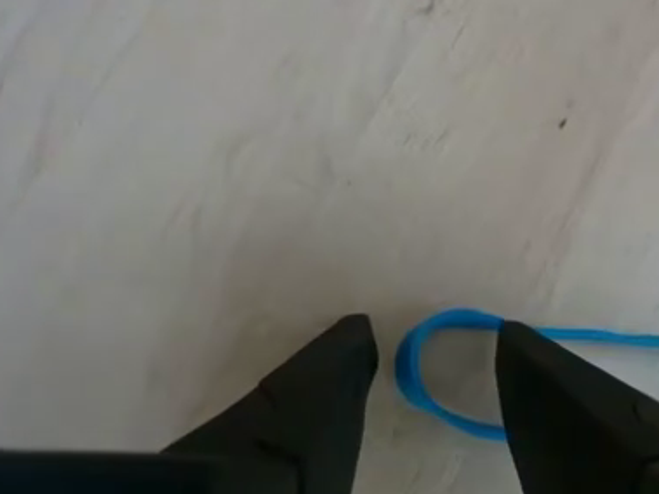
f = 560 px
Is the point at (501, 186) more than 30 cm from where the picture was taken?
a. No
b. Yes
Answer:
a. No
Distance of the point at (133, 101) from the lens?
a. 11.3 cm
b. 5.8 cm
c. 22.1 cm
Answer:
a. 11.3 cm
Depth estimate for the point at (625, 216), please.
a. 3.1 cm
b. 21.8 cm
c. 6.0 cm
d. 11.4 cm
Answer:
d. 11.4 cm
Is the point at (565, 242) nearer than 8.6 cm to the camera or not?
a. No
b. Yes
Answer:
a. No
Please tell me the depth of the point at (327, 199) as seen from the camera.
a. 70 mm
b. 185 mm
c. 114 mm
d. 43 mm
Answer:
c. 114 mm
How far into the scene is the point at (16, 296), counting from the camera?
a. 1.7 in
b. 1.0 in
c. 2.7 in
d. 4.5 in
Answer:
d. 4.5 in
